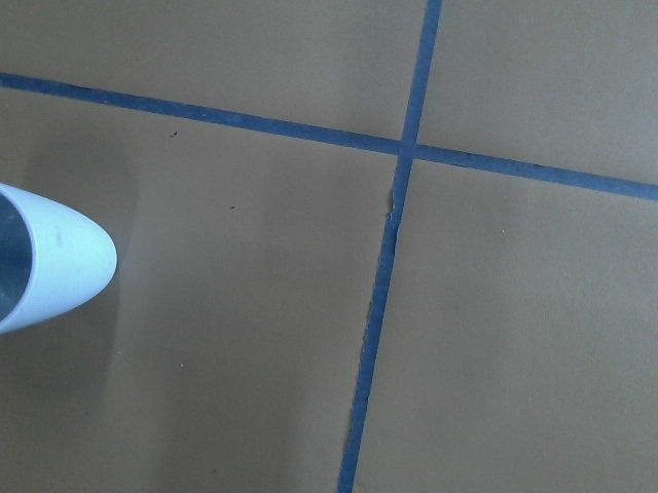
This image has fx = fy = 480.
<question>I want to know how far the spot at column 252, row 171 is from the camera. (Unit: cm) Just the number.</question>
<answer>32.2</answer>
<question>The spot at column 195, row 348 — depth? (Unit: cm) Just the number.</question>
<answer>31.9</answer>
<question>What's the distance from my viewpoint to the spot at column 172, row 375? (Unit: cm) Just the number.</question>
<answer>31.8</answer>
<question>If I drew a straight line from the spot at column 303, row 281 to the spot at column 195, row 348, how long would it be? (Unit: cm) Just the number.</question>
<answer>8.5</answer>
